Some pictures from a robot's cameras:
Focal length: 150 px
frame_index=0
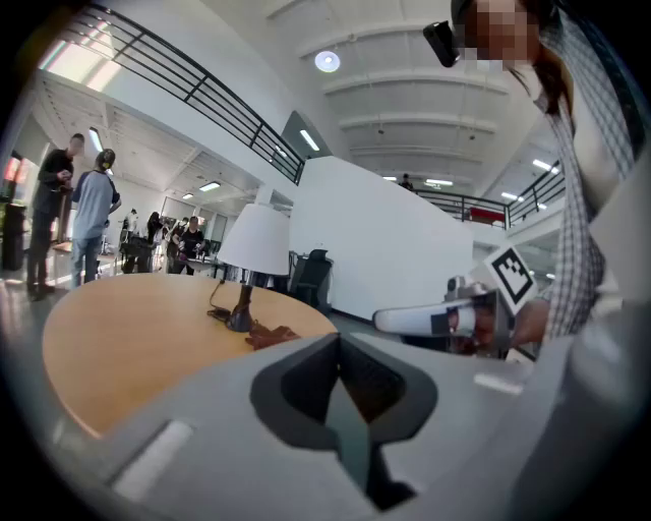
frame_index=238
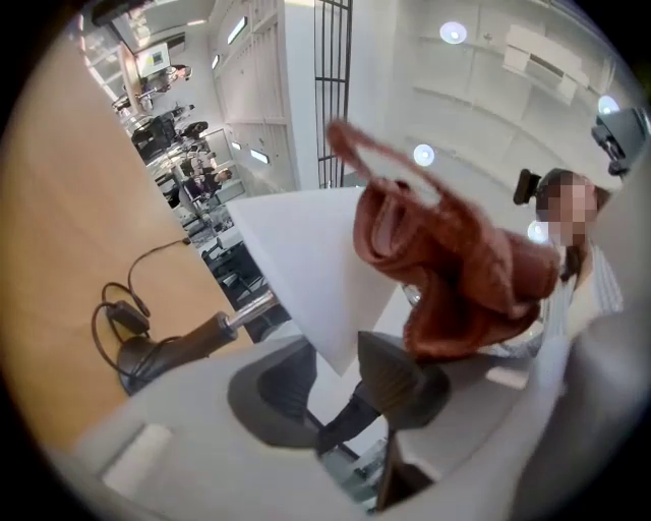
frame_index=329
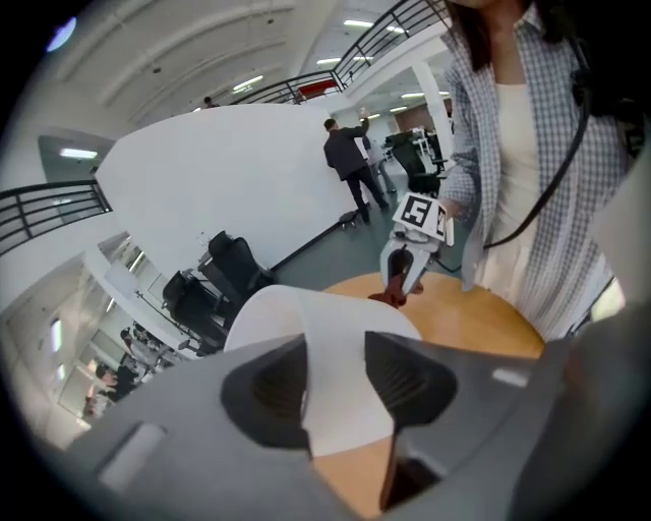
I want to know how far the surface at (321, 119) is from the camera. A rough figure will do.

192 cm

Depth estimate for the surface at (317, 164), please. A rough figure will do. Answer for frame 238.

248 cm

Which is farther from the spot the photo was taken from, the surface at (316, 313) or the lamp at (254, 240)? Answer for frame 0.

The surface at (316, 313)

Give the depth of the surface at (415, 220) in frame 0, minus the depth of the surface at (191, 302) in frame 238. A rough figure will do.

205 cm

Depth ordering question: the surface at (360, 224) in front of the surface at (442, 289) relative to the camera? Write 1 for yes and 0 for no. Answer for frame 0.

0

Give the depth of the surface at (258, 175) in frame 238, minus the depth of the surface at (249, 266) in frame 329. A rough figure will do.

255 cm

